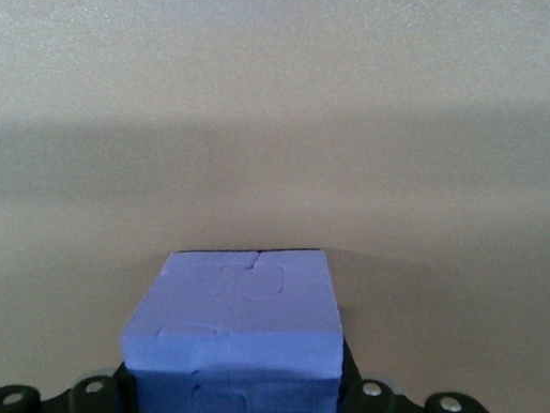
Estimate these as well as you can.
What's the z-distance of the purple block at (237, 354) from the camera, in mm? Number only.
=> 114
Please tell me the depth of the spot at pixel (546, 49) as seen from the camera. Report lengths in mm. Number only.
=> 145
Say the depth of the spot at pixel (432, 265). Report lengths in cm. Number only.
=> 17
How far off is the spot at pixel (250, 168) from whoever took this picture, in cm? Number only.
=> 16
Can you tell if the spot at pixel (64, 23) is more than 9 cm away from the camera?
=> Yes
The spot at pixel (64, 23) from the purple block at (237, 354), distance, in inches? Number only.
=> 5
